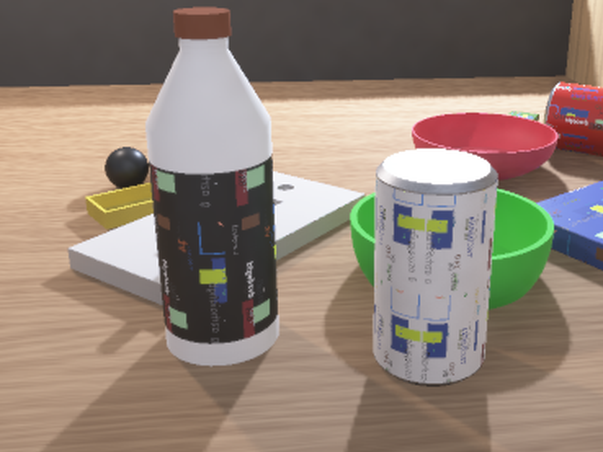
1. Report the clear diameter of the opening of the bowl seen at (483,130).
Approx. 145 millimetres.
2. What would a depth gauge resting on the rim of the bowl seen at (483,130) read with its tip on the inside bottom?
Approx. 33 millimetres.
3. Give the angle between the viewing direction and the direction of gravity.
Approx. 67 deg.
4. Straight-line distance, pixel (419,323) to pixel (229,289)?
Approx. 109 millimetres.
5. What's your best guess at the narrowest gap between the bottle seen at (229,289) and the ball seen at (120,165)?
Approx. 240 millimetres.
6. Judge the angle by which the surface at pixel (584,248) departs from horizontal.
Approx. 90 deg.
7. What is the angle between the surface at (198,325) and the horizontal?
Approx. 90 deg.
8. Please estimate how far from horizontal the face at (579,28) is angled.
Approx. 90 deg.
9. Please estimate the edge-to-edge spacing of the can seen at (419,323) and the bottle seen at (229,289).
Approx. 62 millimetres.
